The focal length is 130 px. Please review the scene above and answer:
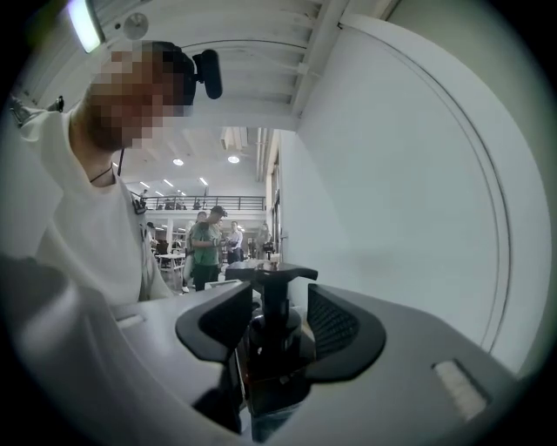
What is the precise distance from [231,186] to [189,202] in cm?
263.7

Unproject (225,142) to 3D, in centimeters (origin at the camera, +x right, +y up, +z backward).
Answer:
(-222.2, 310.7, -468.2)

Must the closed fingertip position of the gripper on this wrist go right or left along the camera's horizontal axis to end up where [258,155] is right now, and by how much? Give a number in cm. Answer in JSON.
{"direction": "left", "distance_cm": 99.0}

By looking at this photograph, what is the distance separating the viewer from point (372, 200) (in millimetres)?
468

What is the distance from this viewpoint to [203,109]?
3.508ft

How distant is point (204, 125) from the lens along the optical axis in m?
1.19

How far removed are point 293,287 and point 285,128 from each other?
1961 millimetres

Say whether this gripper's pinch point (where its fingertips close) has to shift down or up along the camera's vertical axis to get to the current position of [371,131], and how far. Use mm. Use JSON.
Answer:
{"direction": "up", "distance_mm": 429}

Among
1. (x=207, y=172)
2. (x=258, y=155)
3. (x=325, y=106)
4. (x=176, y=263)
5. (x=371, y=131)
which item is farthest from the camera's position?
(x=207, y=172)

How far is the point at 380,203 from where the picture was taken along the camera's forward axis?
429 mm

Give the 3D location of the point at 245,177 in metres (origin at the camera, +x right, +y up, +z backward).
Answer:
(-1.991, 2.391, -7.234)

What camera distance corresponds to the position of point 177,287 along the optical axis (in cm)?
244.2

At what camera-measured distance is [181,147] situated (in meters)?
5.27

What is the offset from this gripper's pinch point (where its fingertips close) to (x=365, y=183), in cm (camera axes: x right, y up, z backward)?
(37.8, 20.7, -39.6)

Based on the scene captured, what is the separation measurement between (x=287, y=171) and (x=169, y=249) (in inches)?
264.63

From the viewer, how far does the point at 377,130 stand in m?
0.40

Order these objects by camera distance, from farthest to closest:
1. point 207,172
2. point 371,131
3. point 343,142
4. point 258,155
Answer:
1. point 207,172
2. point 258,155
3. point 343,142
4. point 371,131

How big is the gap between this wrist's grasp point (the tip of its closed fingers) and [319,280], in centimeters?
93.1

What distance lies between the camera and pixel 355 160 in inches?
21.89

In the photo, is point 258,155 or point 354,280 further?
point 258,155

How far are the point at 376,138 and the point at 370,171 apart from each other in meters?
0.14

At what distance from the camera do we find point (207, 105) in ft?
3.54

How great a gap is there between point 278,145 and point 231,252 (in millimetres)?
4214

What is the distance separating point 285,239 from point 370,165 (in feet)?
5.50

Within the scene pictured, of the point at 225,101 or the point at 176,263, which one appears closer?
the point at 225,101

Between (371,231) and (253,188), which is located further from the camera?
(253,188)

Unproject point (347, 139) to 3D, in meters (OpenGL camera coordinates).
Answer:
(0.359, 0.422, -0.595)
